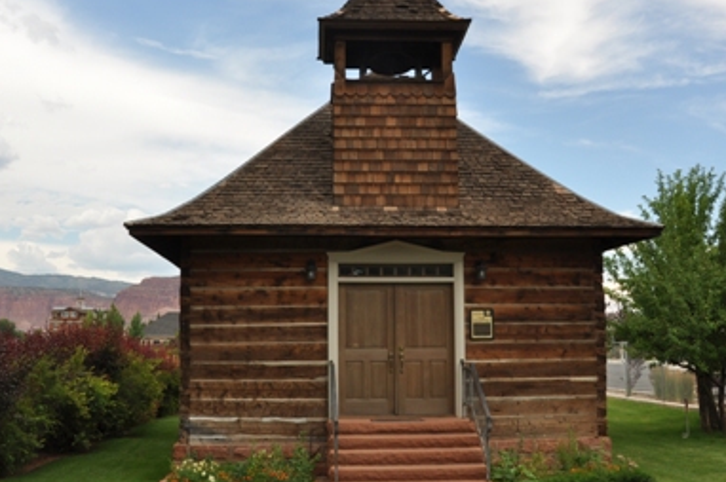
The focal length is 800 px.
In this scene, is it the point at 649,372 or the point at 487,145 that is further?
the point at 649,372

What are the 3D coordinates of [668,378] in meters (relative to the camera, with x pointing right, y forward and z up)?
(9.63, 25.46, -4.35)

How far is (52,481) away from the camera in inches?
480

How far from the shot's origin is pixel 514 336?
1239cm

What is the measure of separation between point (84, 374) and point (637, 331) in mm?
11427

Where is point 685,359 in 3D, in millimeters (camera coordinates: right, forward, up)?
(6844, 17123, -2519)

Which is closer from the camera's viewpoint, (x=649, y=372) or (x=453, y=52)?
(x=453, y=52)

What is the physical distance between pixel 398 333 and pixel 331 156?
11.6ft

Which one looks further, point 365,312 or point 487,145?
point 487,145

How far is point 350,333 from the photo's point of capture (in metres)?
12.4

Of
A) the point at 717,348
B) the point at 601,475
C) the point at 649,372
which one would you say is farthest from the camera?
the point at 649,372

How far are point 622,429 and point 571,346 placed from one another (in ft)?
24.1

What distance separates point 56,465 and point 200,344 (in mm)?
4139

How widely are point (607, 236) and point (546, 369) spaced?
2.24 m

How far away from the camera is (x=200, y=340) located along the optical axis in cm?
1200

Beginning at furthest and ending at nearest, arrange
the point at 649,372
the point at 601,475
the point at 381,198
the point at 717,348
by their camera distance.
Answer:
the point at 649,372 > the point at 717,348 > the point at 381,198 > the point at 601,475

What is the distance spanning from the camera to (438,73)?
1391 cm

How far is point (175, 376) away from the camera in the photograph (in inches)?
918

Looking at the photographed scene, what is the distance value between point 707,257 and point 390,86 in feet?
26.5

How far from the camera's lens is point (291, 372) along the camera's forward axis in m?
12.1

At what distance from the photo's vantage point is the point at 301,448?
11.5 m

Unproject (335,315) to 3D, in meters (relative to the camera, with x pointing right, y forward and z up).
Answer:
(-0.42, 12.20, -1.14)

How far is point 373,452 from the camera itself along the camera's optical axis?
11080 millimetres
